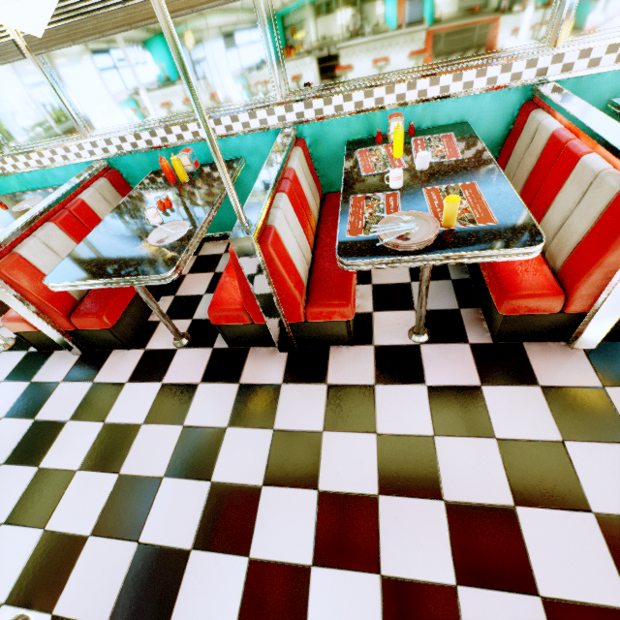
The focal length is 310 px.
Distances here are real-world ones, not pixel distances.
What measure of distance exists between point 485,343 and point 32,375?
382cm

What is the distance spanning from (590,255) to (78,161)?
4.35m

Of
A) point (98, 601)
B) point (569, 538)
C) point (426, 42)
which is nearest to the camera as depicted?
point (569, 538)

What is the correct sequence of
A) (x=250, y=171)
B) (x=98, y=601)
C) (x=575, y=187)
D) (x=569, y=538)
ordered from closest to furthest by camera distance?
1. (x=569, y=538)
2. (x=98, y=601)
3. (x=575, y=187)
4. (x=250, y=171)

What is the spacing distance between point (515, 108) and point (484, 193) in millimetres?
1278

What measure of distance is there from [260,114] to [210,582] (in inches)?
129

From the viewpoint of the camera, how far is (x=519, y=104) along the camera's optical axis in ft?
8.04

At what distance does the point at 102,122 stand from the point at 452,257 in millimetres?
3382

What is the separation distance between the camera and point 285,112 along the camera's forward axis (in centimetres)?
267

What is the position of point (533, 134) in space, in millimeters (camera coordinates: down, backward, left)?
(-1275, -2248, -1619)

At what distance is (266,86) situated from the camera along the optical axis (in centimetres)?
258

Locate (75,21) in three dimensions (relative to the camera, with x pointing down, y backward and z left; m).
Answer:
(-2.18, -2.35, 1.78)

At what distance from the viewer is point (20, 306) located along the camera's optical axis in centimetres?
238

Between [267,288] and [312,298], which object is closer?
[267,288]

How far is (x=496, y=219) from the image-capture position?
1.65 metres

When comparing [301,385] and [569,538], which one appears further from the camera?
[301,385]

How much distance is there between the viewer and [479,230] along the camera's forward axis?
161cm

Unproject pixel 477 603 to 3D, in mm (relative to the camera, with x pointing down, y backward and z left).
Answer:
(1276, -1350, -728)

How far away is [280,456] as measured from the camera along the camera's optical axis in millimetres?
1922

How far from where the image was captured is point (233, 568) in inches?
62.6

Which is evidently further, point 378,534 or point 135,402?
point 135,402

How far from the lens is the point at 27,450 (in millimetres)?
2287

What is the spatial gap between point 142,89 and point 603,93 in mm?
3697
